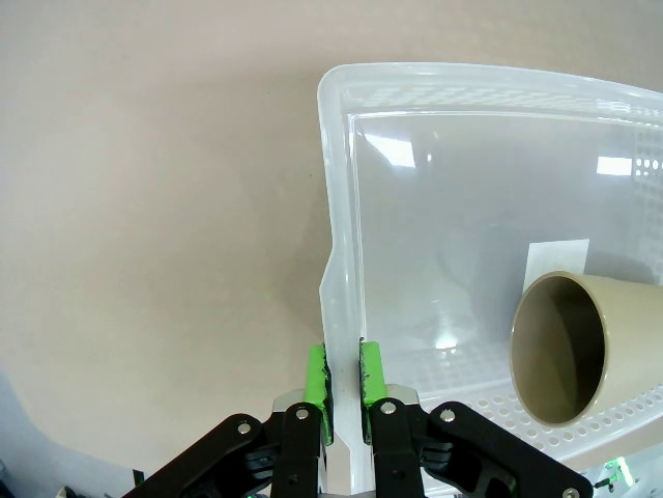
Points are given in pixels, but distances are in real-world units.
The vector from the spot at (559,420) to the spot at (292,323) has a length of 182 millimeters.
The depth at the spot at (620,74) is 170 millimeters.
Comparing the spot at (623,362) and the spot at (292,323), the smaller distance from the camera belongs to the spot at (623,362).
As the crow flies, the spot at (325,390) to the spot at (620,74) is 253 millimeters.
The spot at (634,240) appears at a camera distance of 205 millimeters.
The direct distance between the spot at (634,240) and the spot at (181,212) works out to 314 millimeters.
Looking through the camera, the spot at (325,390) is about 116 millimeters away.
